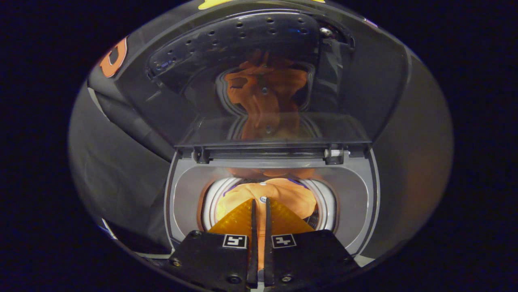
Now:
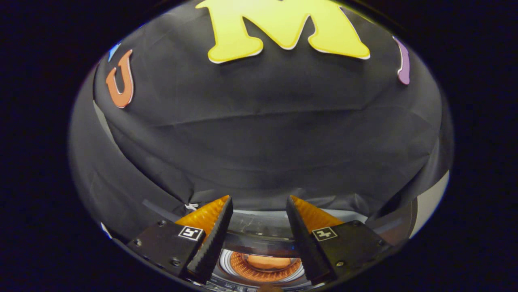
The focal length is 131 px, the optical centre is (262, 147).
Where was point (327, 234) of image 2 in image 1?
on the gripper
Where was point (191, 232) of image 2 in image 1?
on the gripper
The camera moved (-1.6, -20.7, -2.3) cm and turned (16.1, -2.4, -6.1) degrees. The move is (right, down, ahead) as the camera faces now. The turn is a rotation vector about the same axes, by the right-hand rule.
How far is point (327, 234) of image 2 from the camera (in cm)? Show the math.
Same point in image 1: it moves with the camera, so can't triangulate
Depth by eye ≈ 6.0 cm
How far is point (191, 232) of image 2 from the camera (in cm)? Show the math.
Same point in image 1: it moves with the camera, so can't triangulate
Depth by eye ≈ 6.0 cm
